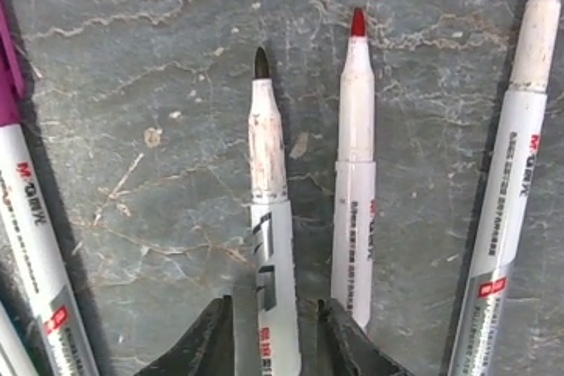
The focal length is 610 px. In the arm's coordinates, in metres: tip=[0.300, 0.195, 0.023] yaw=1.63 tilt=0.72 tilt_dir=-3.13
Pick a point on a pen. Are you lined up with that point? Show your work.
Pen: pixel (522, 112)
Going straight down, the gripper lands at: (274, 316)
Error right in the image ~ 0.058 m
Error up in the image ~ 0.050 m
Image right, in the arm's axes = (cos(yaw), sin(yaw)) = (cos(1.63), sin(1.63)) = (-0.059, 0.998)
Image up, in the arm's axes = (-sin(yaw), cos(yaw)) = (-0.998, -0.059)
Move = error right * image right + error up * image up = 0.058 * (-0.059, 0.998) + 0.050 * (-0.998, -0.059) = (-0.053, 0.055) m
Goal = tip + move = (0.300, 0.195) + (-0.053, 0.055) = (0.247, 0.250) m
Distance to move = sqrt((-0.053)**2 + 0.055**2) = 0.076 m
Lined up (within 0.02 m)? 0.076 >= 0.02, so no
